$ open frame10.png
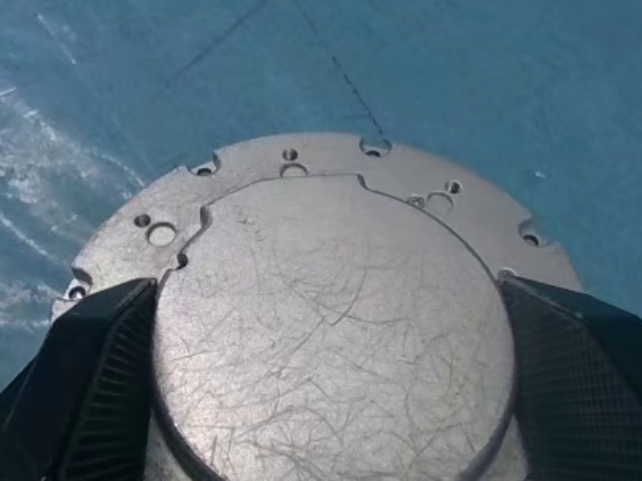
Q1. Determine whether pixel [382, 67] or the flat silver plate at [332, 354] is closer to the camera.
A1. The flat silver plate at [332, 354].

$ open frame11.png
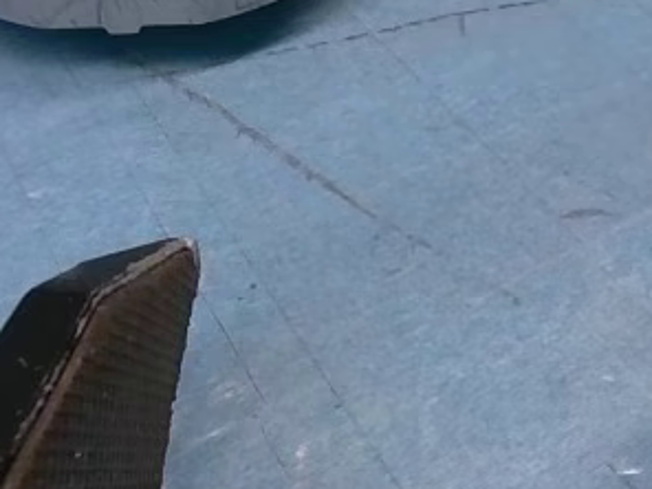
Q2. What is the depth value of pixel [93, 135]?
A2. 15.5 cm.

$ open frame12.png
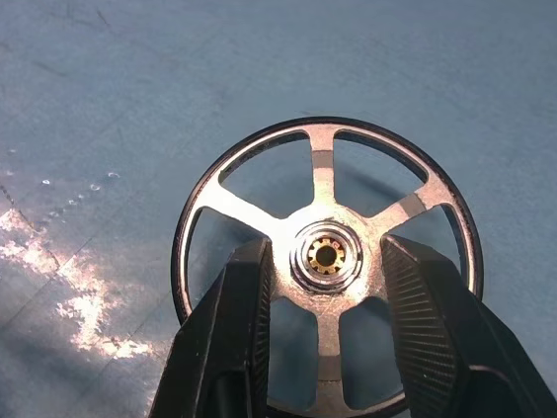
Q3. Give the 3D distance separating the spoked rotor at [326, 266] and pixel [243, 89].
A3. 11.5 cm.

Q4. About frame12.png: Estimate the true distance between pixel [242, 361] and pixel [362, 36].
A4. 18.7 cm.

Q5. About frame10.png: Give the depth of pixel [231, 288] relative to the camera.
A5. 10.0 cm.

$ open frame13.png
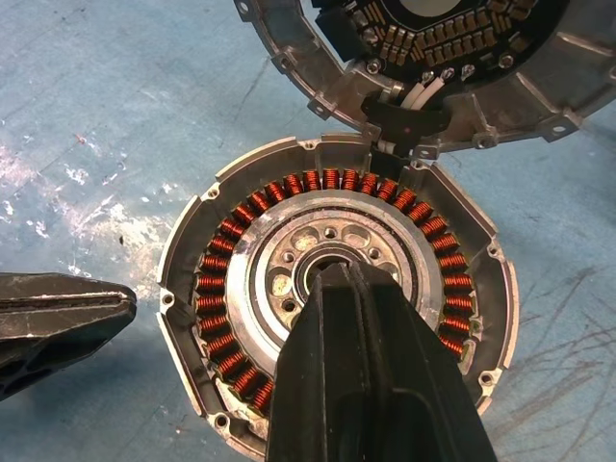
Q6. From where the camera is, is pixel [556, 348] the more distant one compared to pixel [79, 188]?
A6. No.

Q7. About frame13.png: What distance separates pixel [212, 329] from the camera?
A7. 10.5 cm.

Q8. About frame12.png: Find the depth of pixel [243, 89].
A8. 18.3 cm.

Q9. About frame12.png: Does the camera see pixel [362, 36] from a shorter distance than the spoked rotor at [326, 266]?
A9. No.

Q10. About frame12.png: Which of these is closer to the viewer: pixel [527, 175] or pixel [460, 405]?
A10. Pixel [460, 405].

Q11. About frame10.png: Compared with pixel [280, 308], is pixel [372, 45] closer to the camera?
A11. No.

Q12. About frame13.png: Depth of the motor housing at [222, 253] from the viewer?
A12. 11.5 cm.

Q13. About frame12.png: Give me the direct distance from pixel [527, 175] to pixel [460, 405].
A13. 13.0 cm.

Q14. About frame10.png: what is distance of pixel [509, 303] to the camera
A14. 10.3 cm.

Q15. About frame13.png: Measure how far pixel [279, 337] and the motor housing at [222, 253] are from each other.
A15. 3.0 cm.

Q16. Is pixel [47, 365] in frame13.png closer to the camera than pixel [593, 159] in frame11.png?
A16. Yes.

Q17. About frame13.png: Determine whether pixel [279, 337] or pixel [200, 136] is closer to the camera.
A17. Pixel [279, 337].

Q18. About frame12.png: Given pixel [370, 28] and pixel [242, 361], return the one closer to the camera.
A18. Pixel [242, 361].

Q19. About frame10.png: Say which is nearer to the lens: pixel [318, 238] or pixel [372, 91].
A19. Pixel [318, 238].

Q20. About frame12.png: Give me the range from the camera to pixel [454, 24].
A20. 20.5 cm.

